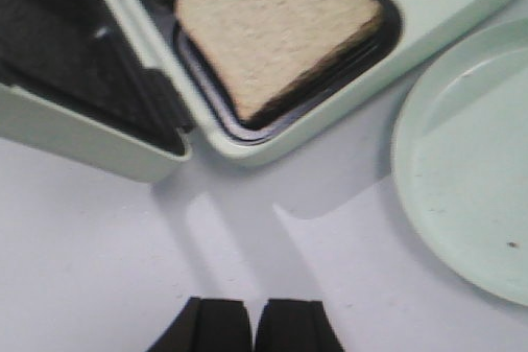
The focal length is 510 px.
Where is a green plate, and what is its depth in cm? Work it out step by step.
Position in the image: (490, 144)
Opposite edges: (491, 28), (491, 291)
Span in the image = 291 - 28 = 263 px
True span ≈ 17.0 cm
Distance = focal length × true span / span in the image = 510 × 17.0 / 263 = 33.0 cm
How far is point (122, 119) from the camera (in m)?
0.259
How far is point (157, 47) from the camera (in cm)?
36.8
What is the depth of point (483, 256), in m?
0.321
